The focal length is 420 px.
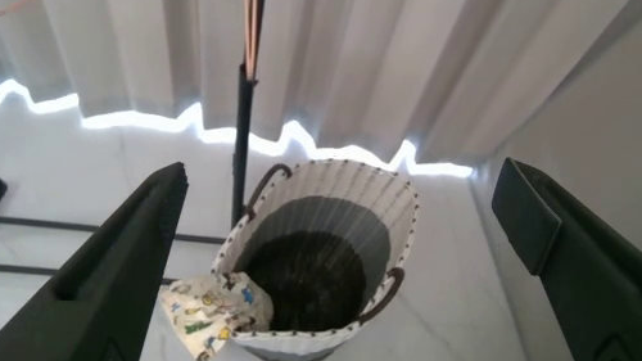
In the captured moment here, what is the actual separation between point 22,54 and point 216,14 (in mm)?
616

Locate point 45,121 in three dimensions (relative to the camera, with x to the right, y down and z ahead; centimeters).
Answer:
(-90.4, -19.4, 132.3)

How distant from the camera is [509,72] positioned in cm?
125.1

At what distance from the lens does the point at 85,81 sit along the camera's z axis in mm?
1207

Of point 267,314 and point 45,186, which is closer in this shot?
point 267,314

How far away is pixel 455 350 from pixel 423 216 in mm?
452

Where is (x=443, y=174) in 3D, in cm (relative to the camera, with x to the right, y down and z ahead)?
(47.2, -2.5, 160.7)

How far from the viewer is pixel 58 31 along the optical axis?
1.08 metres

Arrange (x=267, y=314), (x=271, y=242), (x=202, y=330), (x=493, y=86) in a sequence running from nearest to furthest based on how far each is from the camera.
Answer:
(x=202, y=330)
(x=267, y=314)
(x=271, y=242)
(x=493, y=86)

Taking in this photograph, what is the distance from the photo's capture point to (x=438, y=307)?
1.29 metres

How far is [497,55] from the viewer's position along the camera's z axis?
118.4 cm

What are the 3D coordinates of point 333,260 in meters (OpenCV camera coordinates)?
(0.035, 0.228, 1.192)

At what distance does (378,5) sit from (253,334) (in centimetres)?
80.5

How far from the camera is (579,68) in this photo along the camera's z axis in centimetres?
126.2

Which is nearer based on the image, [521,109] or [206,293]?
[206,293]

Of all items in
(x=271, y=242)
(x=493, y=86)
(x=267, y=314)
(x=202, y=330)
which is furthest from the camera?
(x=493, y=86)

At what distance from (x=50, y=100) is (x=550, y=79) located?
5.299 ft

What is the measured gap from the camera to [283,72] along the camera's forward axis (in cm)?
115.1

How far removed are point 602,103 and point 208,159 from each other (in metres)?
1.20

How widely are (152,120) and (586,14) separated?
4.339ft

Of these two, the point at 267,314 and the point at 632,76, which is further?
the point at 632,76

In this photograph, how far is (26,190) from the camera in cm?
119.2

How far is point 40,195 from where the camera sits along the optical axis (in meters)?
1.19
